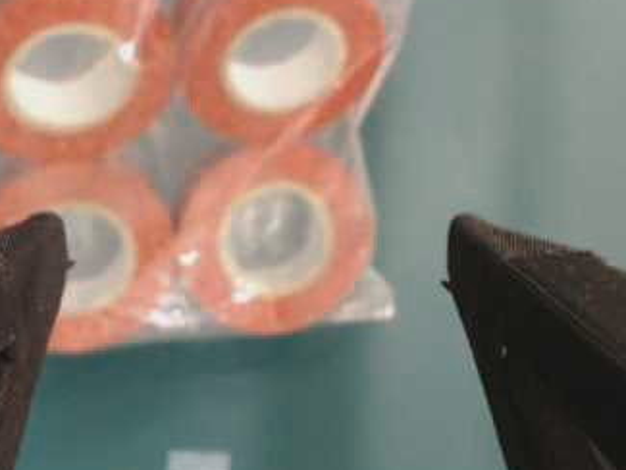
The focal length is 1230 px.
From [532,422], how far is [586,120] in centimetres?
31.7

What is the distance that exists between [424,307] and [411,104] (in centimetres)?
7.9

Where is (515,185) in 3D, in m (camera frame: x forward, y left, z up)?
(0.412, -0.068, 0.017)

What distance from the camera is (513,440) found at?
0.444ft

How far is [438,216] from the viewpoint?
40.1 centimetres

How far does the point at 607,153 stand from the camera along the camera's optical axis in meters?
0.42

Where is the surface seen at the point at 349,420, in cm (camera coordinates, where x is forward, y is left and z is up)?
(36.0, -1.1, -5.4)

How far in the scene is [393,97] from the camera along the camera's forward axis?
0.42 meters

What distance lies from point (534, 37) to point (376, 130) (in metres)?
0.08

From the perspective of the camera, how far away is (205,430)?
35.2cm

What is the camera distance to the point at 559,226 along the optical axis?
0.41 m

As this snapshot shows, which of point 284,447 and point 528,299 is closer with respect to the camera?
point 528,299

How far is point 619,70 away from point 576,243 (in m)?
0.08

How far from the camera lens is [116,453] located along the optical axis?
1.133 feet

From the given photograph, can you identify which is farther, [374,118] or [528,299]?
[374,118]

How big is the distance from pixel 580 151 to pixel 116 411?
0.600 ft

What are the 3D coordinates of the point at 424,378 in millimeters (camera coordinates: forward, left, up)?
(370, -34, -43)

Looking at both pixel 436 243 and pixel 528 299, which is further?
pixel 436 243

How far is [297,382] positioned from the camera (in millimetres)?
364

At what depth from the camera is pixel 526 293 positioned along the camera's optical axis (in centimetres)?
11.4

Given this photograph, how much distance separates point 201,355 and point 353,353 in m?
0.05
